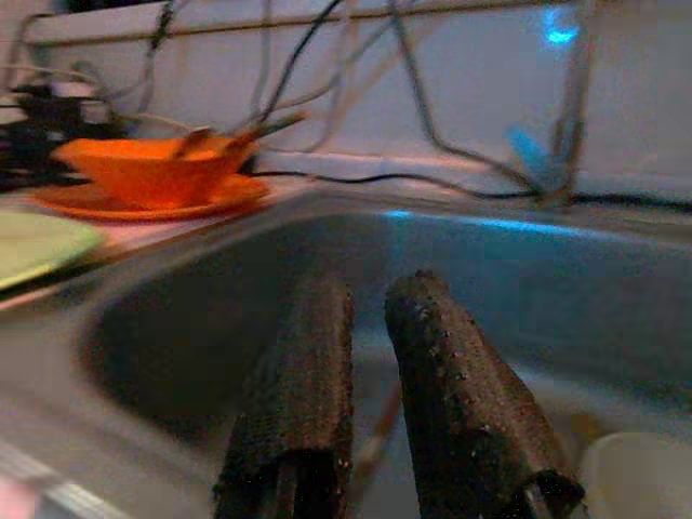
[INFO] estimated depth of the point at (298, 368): 0.07 metres.
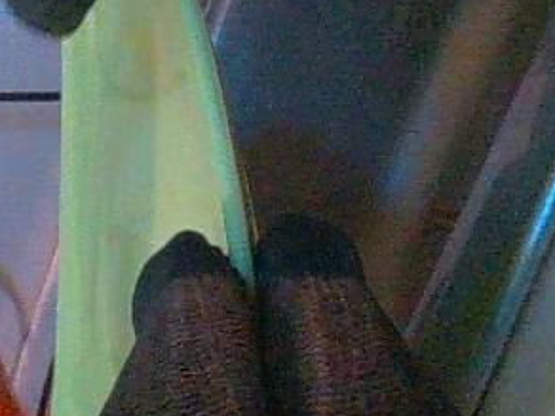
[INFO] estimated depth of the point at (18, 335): 0.57 metres.
